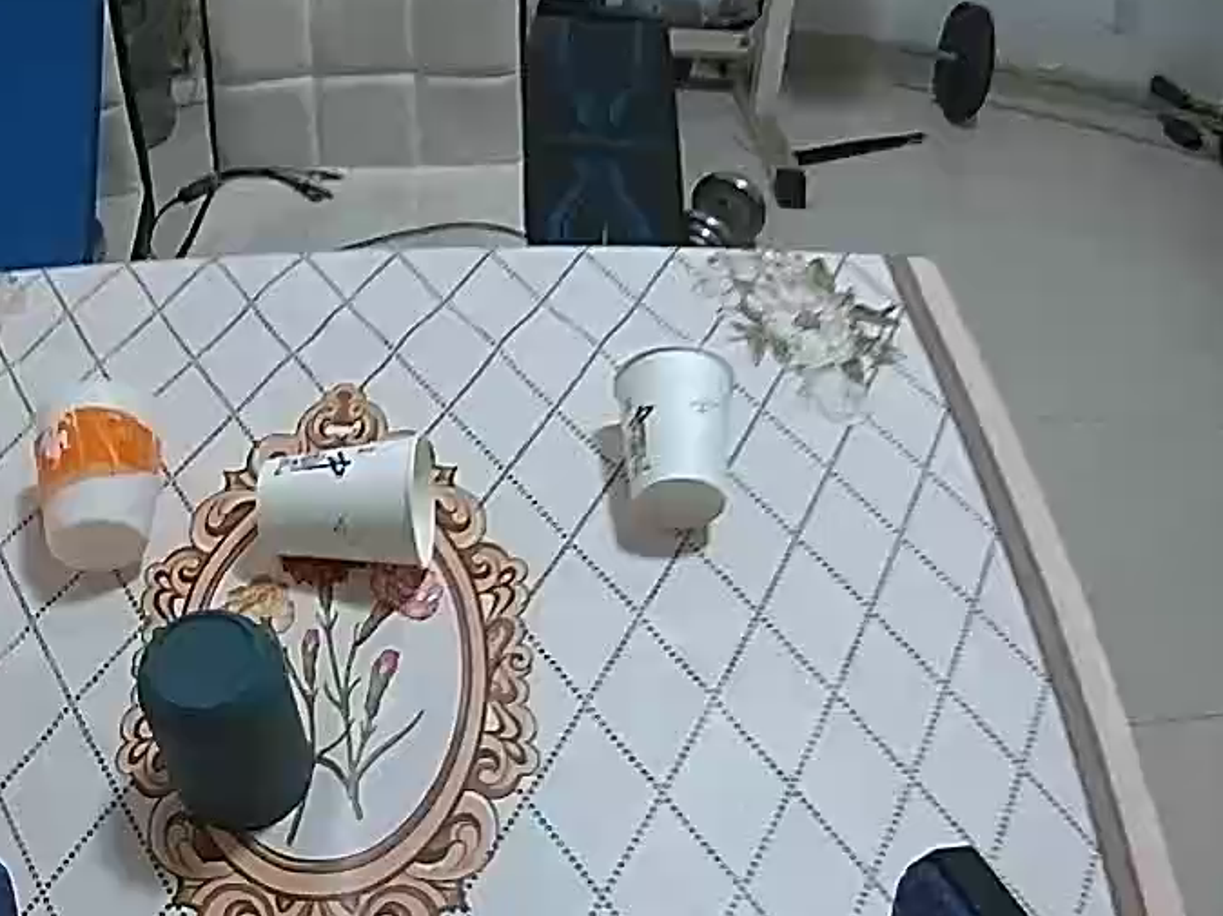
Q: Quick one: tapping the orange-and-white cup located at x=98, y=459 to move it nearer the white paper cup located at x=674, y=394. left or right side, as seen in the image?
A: left
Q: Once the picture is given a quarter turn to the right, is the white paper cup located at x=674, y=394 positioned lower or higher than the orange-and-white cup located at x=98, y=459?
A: lower
